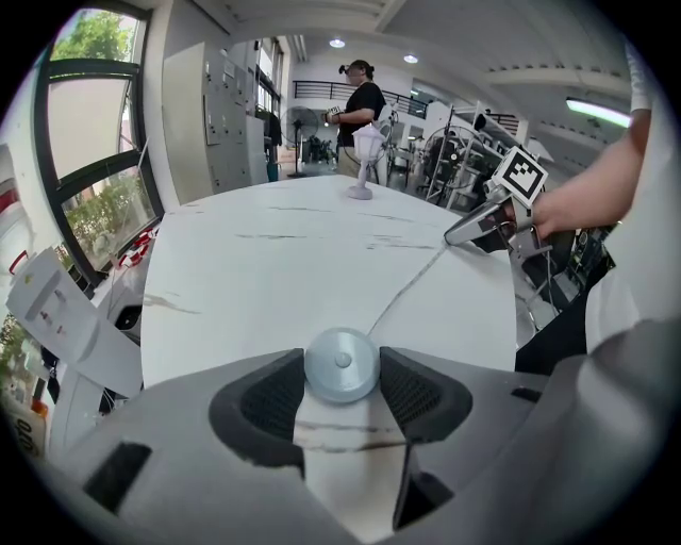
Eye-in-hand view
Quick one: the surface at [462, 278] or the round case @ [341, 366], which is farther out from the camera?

surface at [462, 278]

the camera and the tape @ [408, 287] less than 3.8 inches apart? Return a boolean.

False

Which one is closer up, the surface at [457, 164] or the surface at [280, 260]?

surface at [280, 260]

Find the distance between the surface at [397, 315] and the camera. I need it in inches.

5.6

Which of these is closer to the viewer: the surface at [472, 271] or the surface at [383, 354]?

surface at [383, 354]

